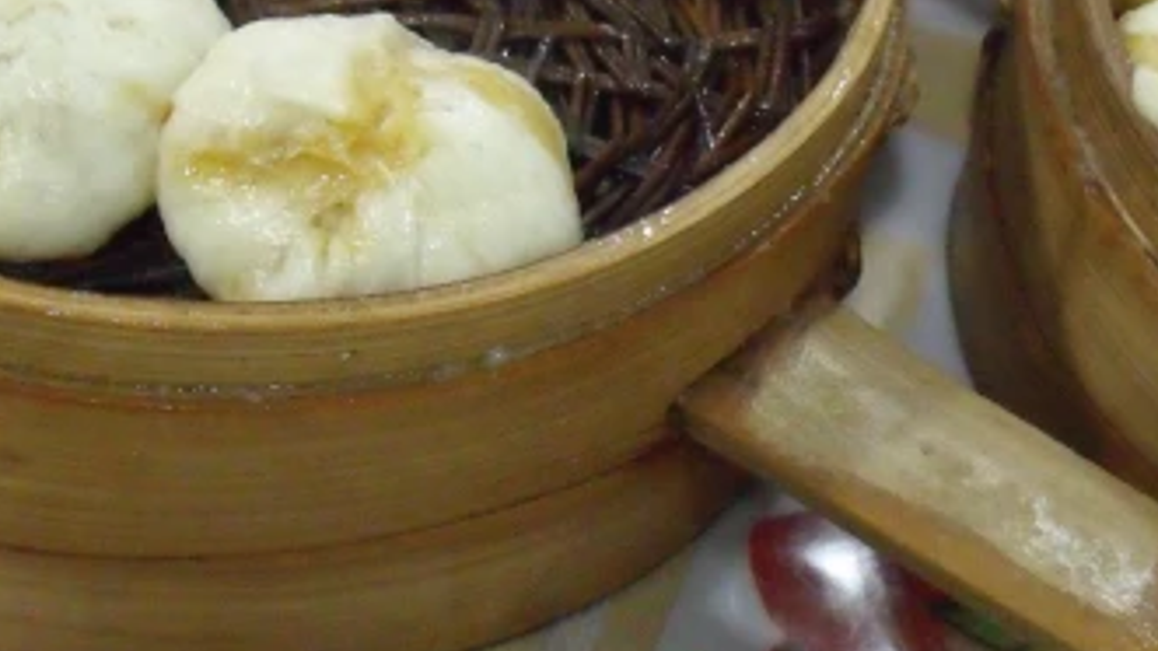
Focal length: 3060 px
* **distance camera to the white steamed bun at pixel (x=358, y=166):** 43.7 cm
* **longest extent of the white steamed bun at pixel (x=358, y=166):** 5.9 cm
